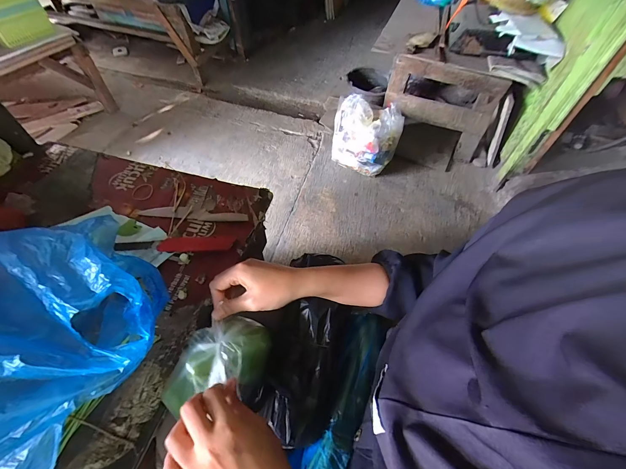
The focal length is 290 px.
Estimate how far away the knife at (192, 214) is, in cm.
58.5
